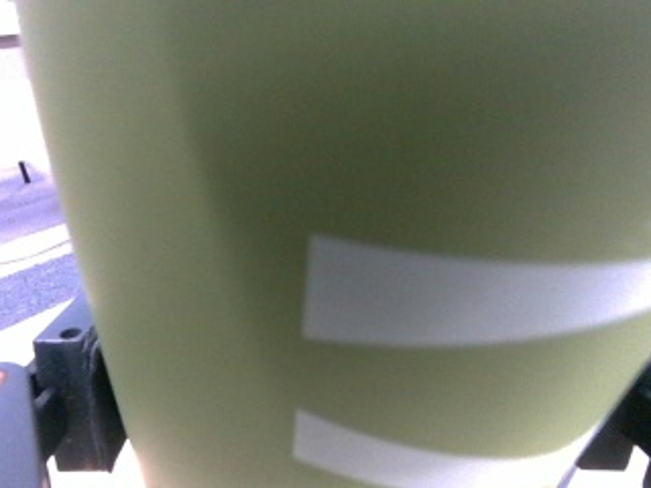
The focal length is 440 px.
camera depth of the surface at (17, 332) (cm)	31.9
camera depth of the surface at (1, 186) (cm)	181.1
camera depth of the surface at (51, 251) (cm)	146.2
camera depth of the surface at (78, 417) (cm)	6.9
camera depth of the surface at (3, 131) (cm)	123.2
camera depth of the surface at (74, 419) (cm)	6.9
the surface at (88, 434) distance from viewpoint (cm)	7.0
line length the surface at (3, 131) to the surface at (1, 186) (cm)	74.6
